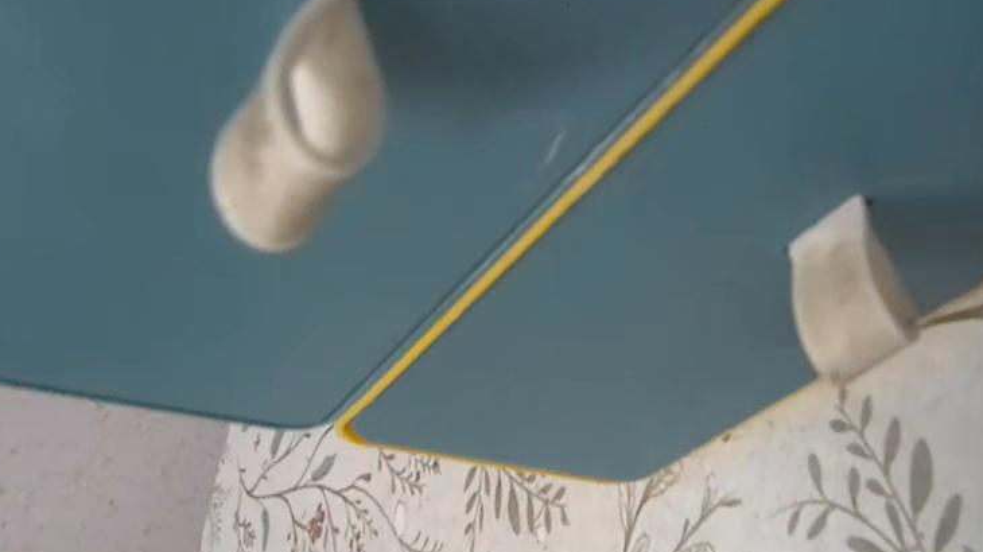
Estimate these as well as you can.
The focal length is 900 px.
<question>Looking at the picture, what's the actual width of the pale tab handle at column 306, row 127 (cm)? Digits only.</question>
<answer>1.1</answer>
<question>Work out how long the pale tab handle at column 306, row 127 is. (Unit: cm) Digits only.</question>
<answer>2.1</answer>
